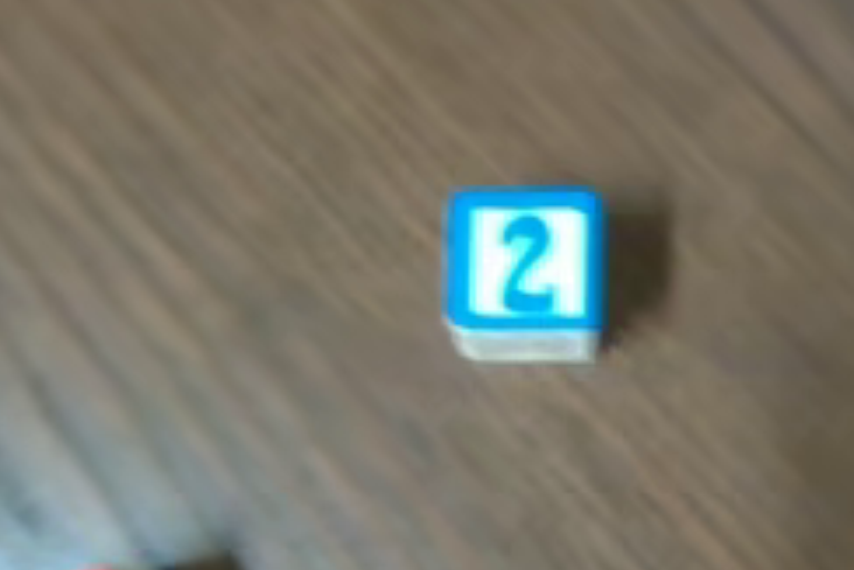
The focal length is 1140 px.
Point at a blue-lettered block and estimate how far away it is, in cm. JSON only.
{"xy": [523, 295], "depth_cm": 23.0}
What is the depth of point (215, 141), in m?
0.270
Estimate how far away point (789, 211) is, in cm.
26.1
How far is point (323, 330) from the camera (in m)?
0.263
